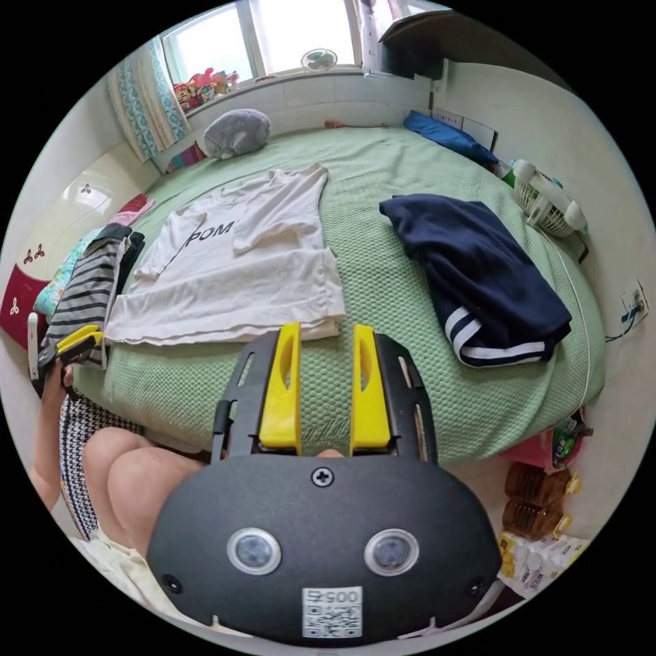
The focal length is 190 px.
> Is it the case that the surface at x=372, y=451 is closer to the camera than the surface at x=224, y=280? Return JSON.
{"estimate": true}
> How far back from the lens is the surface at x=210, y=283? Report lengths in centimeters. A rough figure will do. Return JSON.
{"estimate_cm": 26}
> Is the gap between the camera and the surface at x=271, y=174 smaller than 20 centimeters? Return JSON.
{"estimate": false}
